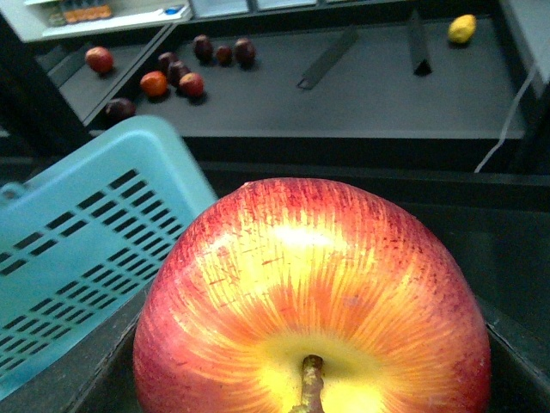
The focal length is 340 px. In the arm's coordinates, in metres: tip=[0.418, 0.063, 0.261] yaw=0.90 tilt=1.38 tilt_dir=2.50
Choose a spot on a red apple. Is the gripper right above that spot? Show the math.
Red apple: pixel (313, 302)
Going straight down, the gripper lands at: (302, 287)
Offset right in the picture ~ 0.005 m
Offset up in the picture ~ -0.027 m
Picture right, in the arm's axes = (cos(yaw), sin(yaw)) = (cos(0.90), sin(0.90)) = (0.622, 0.783)
Picture up, in the arm's axes = (-sin(yaw), cos(yaw)) = (-0.783, 0.622)
Move = offset right * picture right + offset up * picture up = 0.005 * (0.622, 0.783) + (-0.027) * (-0.783, 0.622) = (0.024, -0.013) m
New position = tip + move = (0.418, 0.063) + (0.024, -0.013) = (0.442, 0.050) m
Length of the move = sqrt(0.024**2 + (-0.013)**2) = 0.027 m
Lined up (within 0.02 m)? 0.027 >= 0.02, so no
